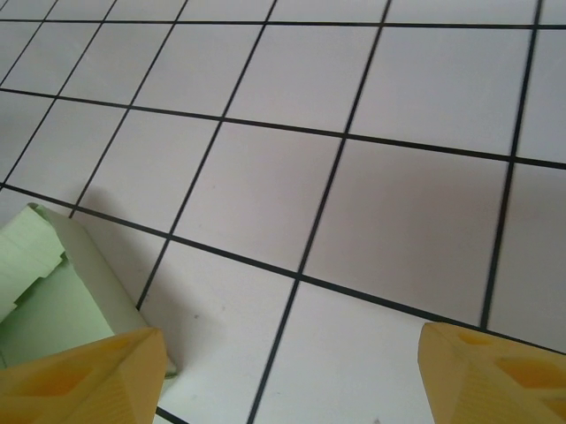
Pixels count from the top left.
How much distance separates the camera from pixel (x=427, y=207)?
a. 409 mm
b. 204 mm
b. 204 mm
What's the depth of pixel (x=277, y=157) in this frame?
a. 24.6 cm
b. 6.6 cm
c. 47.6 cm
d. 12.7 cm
a. 24.6 cm
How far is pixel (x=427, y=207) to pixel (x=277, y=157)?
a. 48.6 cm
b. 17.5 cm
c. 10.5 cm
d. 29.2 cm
c. 10.5 cm
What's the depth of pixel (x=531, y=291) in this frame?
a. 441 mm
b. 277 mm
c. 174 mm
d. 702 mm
c. 174 mm
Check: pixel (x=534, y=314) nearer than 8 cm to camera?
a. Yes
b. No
b. No
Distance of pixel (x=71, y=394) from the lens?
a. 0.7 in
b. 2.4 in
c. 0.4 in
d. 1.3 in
b. 2.4 in
